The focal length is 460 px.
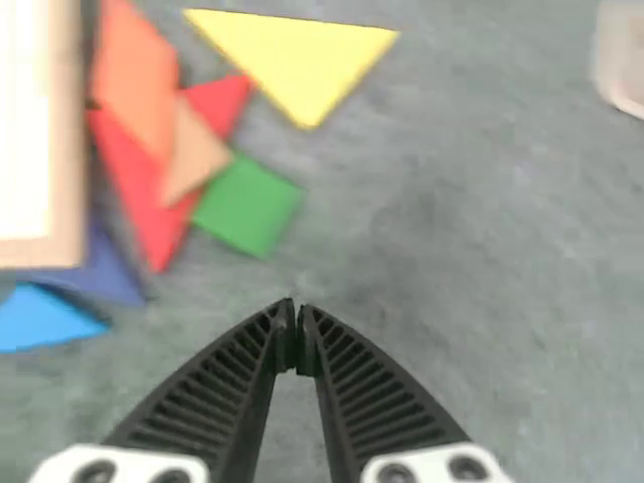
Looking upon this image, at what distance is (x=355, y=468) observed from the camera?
0.248 feet

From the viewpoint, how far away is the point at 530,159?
0.244 m

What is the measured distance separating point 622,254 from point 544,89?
0.335 feet

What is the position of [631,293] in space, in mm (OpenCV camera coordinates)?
(177, 32, 257)

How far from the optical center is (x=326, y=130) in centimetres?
21.2

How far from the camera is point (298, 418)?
7.62 inches

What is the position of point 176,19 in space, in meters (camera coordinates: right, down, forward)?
(-0.059, -0.091, 0.194)

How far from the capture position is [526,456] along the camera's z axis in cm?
23.1

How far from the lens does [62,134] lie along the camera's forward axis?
16.6 centimetres

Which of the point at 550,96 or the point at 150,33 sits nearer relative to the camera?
the point at 150,33

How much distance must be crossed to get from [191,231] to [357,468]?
13.4 centimetres

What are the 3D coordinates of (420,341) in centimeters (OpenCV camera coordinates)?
(4.9, 5.0, 21.7)

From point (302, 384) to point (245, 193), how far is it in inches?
3.34

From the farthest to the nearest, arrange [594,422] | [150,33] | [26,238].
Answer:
[594,422]
[150,33]
[26,238]

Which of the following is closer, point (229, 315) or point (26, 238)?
point (26, 238)

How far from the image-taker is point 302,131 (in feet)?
0.685

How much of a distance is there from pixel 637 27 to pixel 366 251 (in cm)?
22.5

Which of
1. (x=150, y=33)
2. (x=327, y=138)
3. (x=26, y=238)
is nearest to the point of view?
(x=26, y=238)

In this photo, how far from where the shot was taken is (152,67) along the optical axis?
0.182m

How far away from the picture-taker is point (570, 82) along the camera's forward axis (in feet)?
0.840

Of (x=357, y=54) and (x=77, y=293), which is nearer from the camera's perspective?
(x=77, y=293)

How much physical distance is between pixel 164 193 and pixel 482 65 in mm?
174

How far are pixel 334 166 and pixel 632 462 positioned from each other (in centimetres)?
23.1
